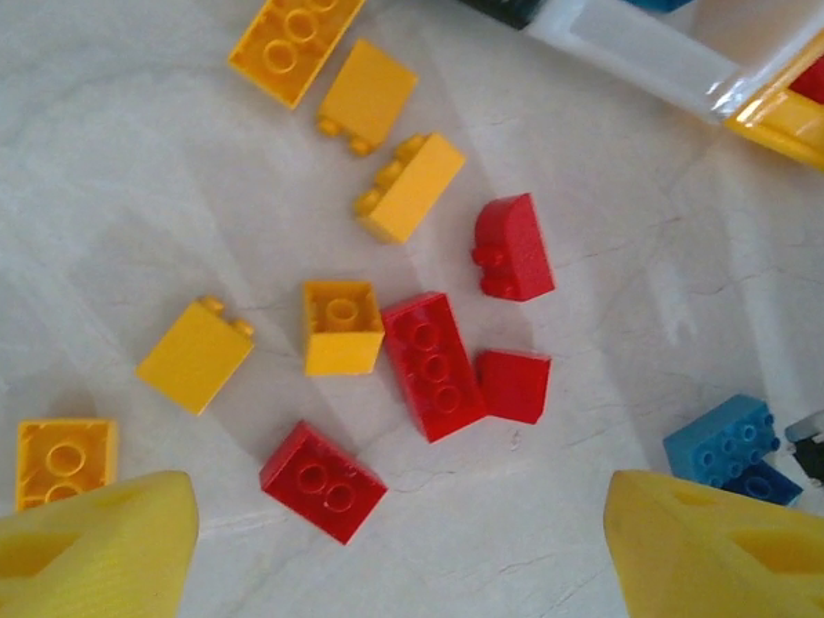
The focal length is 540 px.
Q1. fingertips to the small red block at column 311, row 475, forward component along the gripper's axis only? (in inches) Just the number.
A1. 4.4

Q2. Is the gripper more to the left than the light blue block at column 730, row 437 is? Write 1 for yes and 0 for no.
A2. 1

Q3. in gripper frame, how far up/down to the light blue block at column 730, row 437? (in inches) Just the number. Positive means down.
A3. 5.4

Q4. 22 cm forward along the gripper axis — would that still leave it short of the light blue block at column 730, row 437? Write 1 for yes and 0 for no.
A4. 0

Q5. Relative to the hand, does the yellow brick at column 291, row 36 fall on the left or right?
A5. left

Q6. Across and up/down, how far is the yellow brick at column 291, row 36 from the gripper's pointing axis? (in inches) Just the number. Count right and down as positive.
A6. -1.7, -2.8

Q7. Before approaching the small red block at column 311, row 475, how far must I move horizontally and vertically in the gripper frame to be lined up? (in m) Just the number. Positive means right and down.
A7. -0.038, 0.104

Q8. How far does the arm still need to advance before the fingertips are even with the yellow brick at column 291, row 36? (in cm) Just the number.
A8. 17.6

